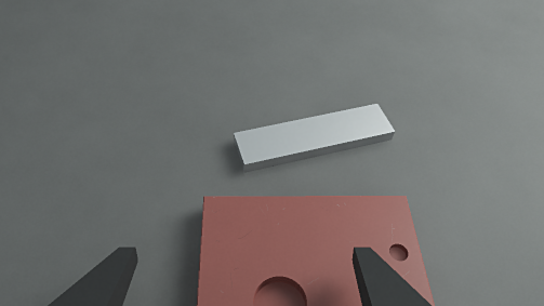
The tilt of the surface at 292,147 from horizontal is 1°.
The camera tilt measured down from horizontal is 51°.
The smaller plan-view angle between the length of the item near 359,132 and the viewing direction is 69°.
